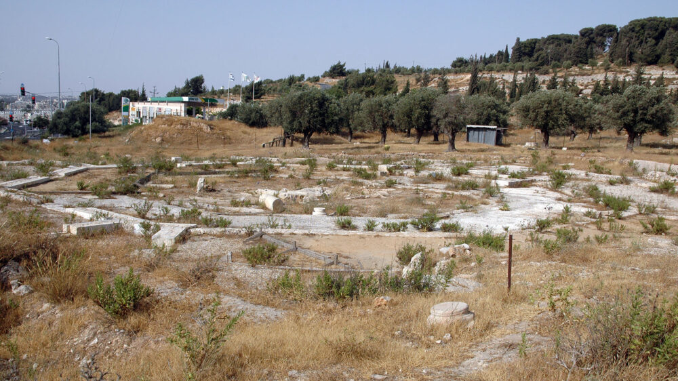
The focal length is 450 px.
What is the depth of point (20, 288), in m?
6.520
